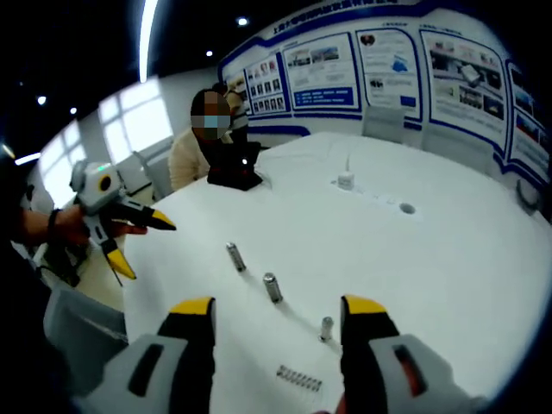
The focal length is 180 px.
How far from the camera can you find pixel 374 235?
0.959 ft

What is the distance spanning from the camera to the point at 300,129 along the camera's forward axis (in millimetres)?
2633

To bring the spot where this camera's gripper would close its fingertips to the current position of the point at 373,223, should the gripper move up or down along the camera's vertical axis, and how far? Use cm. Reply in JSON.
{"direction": "up", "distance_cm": 4.2}

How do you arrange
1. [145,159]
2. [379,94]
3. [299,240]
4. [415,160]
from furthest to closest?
[379,94] → [145,159] → [415,160] → [299,240]

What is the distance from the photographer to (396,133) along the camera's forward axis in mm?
1337

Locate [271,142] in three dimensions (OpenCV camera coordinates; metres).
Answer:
(-0.151, -1.391, 3.360)

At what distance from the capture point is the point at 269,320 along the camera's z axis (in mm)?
205

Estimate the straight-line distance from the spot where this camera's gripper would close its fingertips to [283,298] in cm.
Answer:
11.8

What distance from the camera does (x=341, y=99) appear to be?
1.819m

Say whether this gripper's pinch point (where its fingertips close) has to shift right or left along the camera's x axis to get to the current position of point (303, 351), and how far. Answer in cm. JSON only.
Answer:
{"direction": "right", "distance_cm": 2.4}

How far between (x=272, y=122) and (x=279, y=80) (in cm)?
84.2

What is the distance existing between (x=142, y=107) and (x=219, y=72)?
6.576 feet

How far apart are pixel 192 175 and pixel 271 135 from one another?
2.789m

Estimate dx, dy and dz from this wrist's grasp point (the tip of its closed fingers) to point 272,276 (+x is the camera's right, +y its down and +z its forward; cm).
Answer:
(-1.1, 1.0, 7.3)

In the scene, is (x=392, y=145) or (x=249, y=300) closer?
(x=249, y=300)

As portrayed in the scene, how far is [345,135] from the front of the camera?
920mm

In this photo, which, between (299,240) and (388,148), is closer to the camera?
(299,240)

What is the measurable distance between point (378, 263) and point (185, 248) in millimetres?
369

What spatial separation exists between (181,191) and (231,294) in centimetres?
52.5

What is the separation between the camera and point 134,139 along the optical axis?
281.8 cm

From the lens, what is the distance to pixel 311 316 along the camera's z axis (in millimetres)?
201

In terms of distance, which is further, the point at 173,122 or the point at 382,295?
the point at 173,122

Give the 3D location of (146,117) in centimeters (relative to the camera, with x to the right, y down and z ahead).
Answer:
(-294.3, -213.1, 278.8)

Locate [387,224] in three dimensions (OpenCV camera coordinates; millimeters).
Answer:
(211, 21, 306)

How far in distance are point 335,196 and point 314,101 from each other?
2.324 m

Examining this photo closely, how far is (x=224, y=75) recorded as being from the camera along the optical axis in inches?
125.63

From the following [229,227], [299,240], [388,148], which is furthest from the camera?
[388,148]
